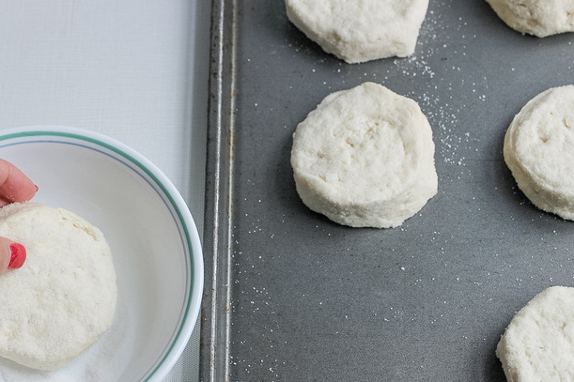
distance camera the biscuit dough round at pixel (44, 288)
Roughly 388 mm
